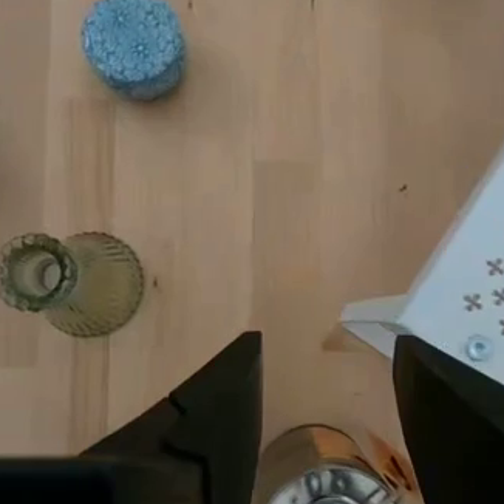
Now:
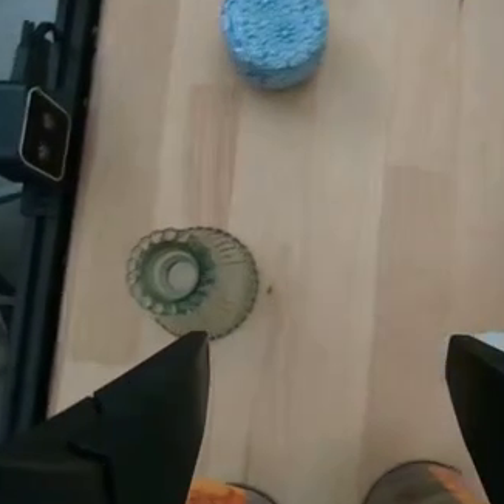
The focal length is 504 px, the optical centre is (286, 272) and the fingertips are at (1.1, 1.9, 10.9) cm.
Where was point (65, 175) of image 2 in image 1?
out of view
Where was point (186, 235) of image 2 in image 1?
[44, 239]
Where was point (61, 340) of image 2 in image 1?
out of view
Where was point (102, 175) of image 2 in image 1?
out of view
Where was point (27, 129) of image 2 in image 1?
out of view
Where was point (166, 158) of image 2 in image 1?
[49, 171]
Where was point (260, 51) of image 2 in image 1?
[119, 66]
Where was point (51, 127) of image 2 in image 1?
out of view
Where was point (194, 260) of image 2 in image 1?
[57, 260]
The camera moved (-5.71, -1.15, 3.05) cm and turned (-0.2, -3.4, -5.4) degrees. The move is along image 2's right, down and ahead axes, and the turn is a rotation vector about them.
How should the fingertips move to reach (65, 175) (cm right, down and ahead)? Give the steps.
Match in image 1: out of view, so can't triangulate
Depth: about 30.4 cm
Right of the camera = (x - centre x) * depth / focal length = (65 - 286) * 30.4 / 504 = -13.3 cm
Down from the camera = (y - centre y) * depth / focal length = (175 - 272) * 30.4 / 504 = -5.9 cm
From the fingertips = (right, down, depth) - fingertips = (-13.3, -5.9, 30.4) - (1.1, 1.9, 10.9) = (-14.4, -7.8, 19.5) cm
If I closed now, would that point be between the fingertips? no
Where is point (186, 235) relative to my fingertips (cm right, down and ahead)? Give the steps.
Match in image 1: (44, 239)
Lens distortion: small
With the camera's turn undone = (44, 239) rotated by (0.2, 3.4, 5.4) degrees = (84, 217)
Parallax in x = 84 - 186 = -102 px
Pixels from centre = 84 - 286 = -202 px
Depth = (focal length * move right - pixels from centre * move ahead) / parallax = (504 * (-5.71) - (-202) * 3.05) / (-102) = (-2877.84 - (-616.1)) / (-102) = -2261.74 / (-102) = 22.2 cm
Right of the camera = (x - centre x) * depth / focal length = (186 - 286) * 22.2 / 504 = -4.4 cm
Down from the camera = (y - centre y) * depth / focal length = (235 - 272) * 22.2 / 504 = -1.6 cm
From the fingertips = (right, down, depth) - fingertips = (-4.4, -1.6, 22.2) - (1.1, 1.9, 10.9) = (-5.5, -3.5, 11.3) cm
If I closed now, would that point be between the fingertips? no
